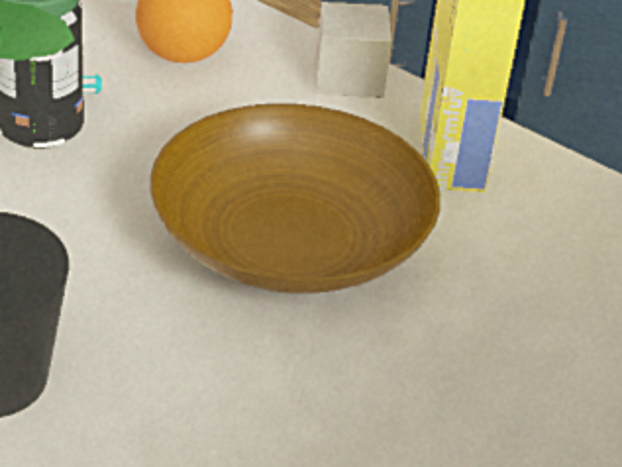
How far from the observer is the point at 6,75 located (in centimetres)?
92.0

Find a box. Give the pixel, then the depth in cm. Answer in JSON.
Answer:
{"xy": [471, 51], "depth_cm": 89.3}

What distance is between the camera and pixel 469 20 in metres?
0.88

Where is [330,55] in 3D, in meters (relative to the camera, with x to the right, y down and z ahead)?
(0.014, -0.128, 1.019)

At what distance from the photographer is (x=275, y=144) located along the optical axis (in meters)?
0.95

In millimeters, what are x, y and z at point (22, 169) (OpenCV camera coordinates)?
(-196, -43, 941)

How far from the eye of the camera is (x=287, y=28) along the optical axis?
1.11 m

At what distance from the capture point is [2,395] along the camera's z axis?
752mm

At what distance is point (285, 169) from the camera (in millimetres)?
949

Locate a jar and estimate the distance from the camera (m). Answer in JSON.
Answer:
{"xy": [42, 85], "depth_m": 0.921}

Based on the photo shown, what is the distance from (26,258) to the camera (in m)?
0.74

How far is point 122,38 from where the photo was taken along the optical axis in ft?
3.54

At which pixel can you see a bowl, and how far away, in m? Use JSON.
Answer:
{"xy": [295, 197], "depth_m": 0.936}
